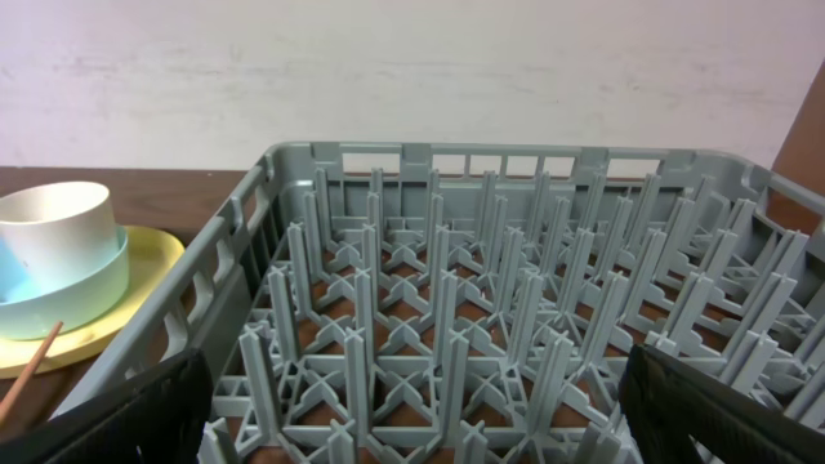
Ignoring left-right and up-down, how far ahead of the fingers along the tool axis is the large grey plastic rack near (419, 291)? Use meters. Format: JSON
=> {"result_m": 0.244}
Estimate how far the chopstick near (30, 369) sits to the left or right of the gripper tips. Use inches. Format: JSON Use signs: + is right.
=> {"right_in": -9.5}
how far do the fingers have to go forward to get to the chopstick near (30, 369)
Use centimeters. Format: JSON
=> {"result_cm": 12.9}
